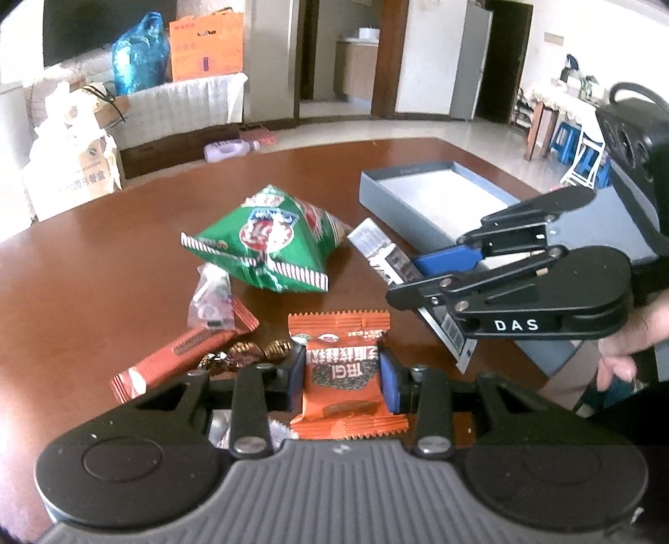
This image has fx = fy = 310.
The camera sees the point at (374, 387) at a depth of 13.2cm.
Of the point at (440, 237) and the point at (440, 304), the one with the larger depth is the point at (440, 237).
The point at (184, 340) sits 19.8cm from the camera.
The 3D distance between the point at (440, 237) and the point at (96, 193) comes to 151.1cm.
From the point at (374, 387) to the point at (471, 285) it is 7.1cm.
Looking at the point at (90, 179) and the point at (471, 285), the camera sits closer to the point at (471, 285).
